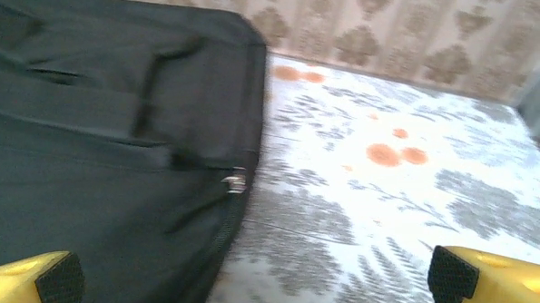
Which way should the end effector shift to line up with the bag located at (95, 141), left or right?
Left

